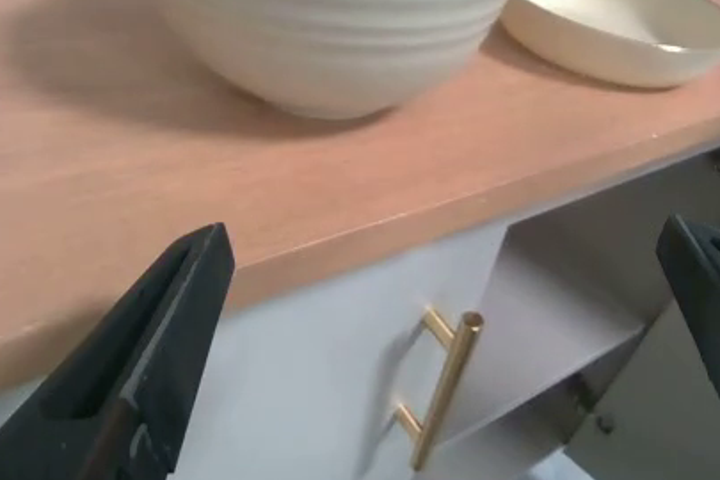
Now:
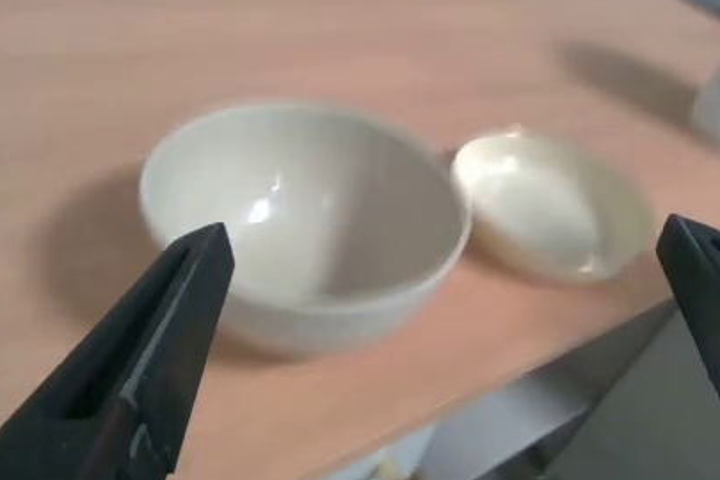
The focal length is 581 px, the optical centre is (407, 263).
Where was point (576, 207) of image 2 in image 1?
[634, 27]
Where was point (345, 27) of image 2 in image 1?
out of view
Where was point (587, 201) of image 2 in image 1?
[650, 28]
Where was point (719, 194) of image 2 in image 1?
out of view
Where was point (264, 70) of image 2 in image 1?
out of view
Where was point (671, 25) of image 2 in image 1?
out of view
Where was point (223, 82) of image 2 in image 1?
out of view
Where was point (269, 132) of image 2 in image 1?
out of view
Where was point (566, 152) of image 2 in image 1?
out of view
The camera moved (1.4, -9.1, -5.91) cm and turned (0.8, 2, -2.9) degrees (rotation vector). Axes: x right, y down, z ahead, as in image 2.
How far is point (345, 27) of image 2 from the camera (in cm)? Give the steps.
Match in image 1: out of view, so can't triangulate
Estimated depth: about 60.4 cm
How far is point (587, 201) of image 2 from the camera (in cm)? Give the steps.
Match in image 1: (650, 28)
Lens distortion: small
Corrected for the turn = (650, 28) rotated by (-0.8, -2, 2.9) degrees = (636, 52)
Shift in y = 52 - 201 = -149 px
Pixels from centre = 52 - 263 = -211 px
Depth = (focal length * move down - pixels from centre * move ahead) / shift = (581 * (-9.1) - (-211) * (-5.91)) / (-149) = (-5287.1 - 1247.01) / (-149) = -6534.11 / (-149) = 43.9 cm
